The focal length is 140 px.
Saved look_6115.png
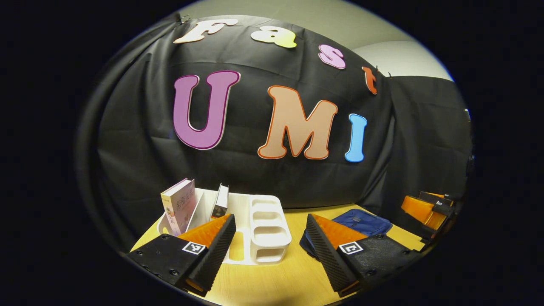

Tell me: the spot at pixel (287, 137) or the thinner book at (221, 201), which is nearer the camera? The thinner book at (221, 201), it seems.
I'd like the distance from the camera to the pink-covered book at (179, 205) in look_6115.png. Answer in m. The camera is 0.260 metres from the pink-covered book at (179, 205) in look_6115.png.
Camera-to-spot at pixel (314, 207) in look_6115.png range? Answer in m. Roughly 0.674 metres.
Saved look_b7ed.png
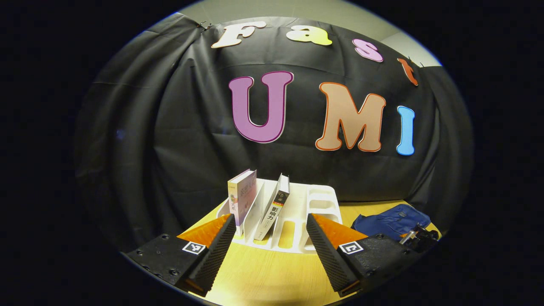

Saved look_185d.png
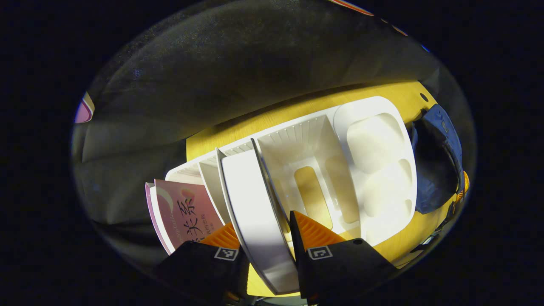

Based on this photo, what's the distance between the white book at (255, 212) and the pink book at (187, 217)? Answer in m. Just about 0.085 metres.
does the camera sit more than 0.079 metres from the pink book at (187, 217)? Yep.
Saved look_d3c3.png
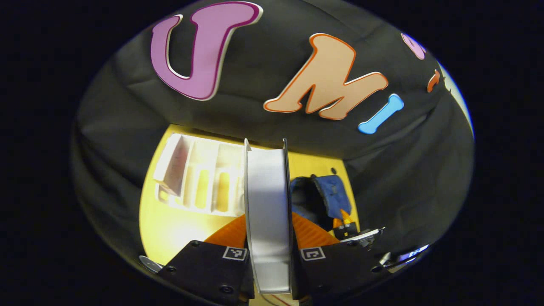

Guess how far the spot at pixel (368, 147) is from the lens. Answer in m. It's about 0.659 metres away.
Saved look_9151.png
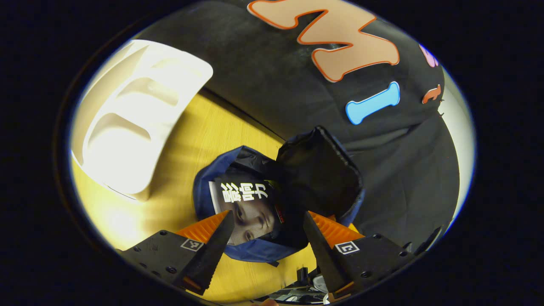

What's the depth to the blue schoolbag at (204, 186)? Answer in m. Roughly 0.241 metres from the viewpoint.
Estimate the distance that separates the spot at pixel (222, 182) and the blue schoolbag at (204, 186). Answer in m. 0.046 metres or so.
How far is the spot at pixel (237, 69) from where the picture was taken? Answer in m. Looks like 0.264 metres.
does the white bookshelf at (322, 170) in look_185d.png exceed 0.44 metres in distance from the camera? Nope.
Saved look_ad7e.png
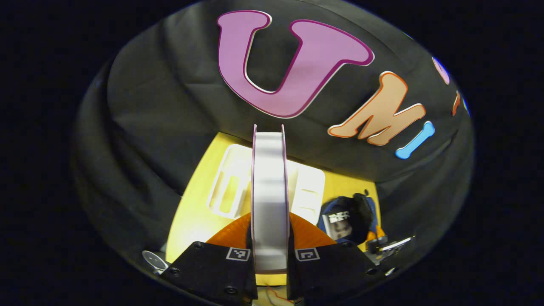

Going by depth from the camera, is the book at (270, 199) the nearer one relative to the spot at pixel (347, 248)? Nope.
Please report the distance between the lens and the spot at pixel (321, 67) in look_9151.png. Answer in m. About 0.256 metres.
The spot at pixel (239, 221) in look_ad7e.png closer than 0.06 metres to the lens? Nope.
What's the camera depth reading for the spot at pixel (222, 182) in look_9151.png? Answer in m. Its depth is about 0.279 metres.
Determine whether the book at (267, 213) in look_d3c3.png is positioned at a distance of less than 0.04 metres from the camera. Nope.
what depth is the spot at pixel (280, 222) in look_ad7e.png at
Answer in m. Depth: 0.103 metres.
